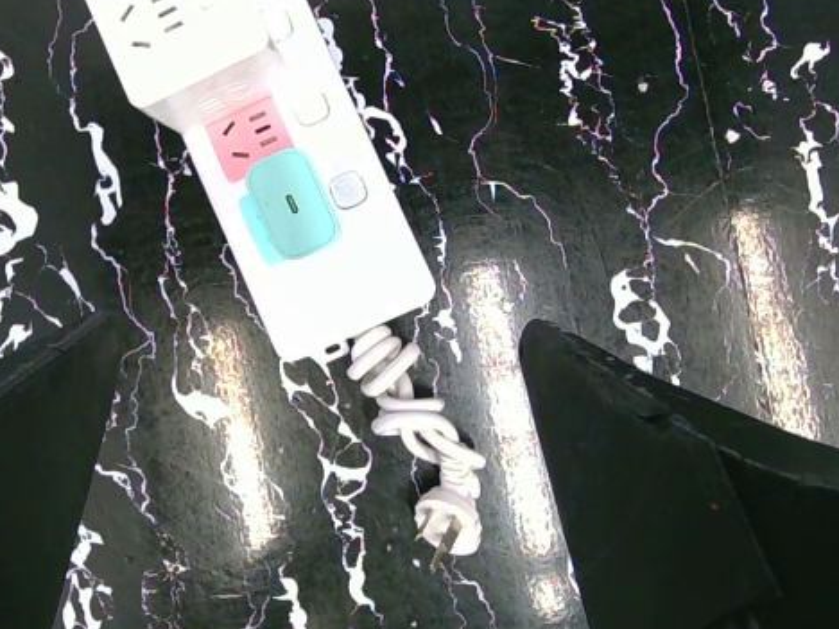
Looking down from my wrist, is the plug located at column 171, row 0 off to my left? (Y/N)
Y
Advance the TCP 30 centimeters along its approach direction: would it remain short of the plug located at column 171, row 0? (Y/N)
N
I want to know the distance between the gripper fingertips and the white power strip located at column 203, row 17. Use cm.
16.1 centimeters
